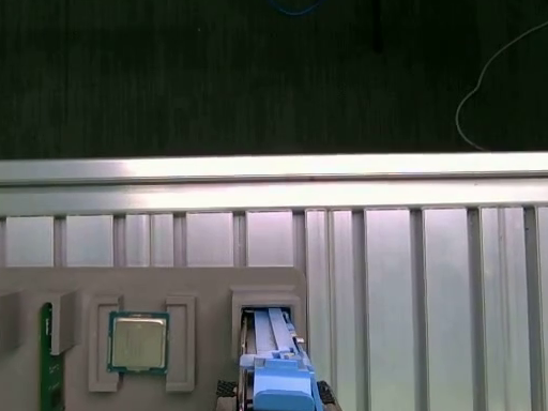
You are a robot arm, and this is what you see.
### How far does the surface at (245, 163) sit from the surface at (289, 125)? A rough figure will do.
85 cm

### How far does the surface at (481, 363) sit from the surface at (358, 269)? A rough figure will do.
10 cm

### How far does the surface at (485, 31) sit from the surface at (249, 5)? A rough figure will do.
64 cm

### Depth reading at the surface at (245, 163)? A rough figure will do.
28 cm

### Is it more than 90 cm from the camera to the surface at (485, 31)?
yes

